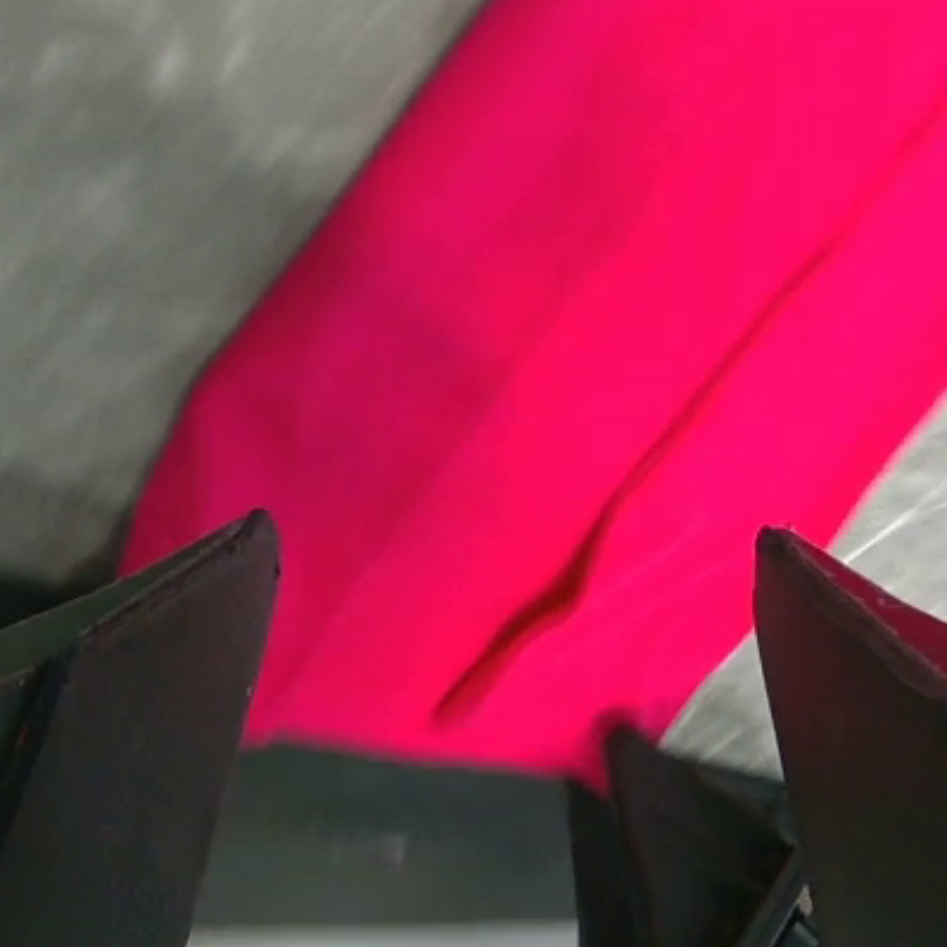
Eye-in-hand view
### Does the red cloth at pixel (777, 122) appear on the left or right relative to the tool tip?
right

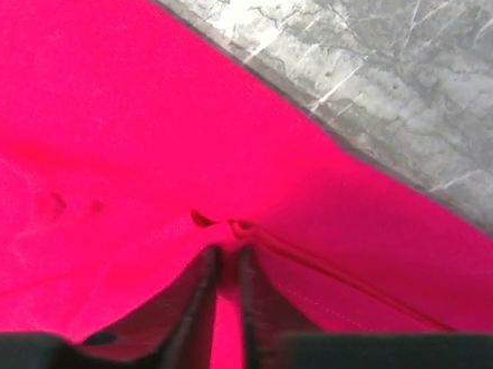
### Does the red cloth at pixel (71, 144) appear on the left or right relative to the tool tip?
left

